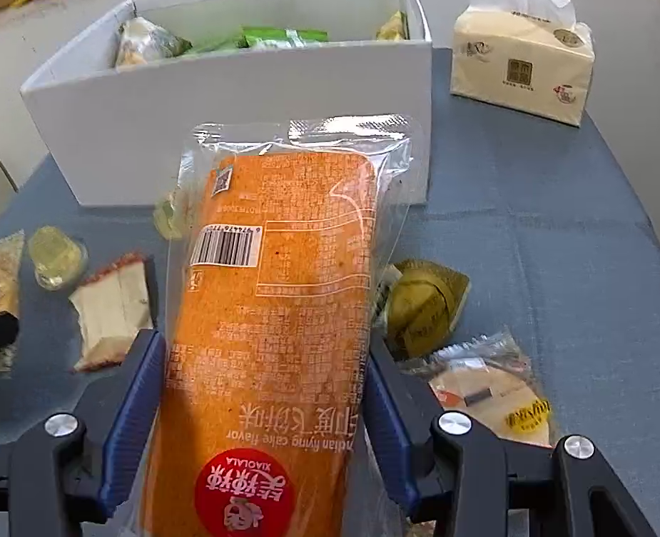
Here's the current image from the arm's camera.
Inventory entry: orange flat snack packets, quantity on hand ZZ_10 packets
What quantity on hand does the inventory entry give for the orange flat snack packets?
The entry gives a quantity on hand of ZZ_10 packets.

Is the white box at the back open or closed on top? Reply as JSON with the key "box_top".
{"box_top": "open"}

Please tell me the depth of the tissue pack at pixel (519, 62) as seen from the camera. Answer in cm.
33.4

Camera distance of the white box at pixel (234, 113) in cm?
25.2

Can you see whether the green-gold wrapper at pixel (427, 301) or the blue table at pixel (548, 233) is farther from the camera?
blue table

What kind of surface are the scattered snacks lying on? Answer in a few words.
A table with a blue-grey cloth

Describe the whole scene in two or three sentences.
A gripper with two dark jaws is holding a long orange snack in a clear packet, with its printed text upside down. Several smaller wrapped snacks lie around it on a blue-grey covered table. Behind them are a white box with more packets inside and a pale pack of tissues.

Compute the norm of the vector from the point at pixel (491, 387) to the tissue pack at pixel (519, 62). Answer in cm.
29.2

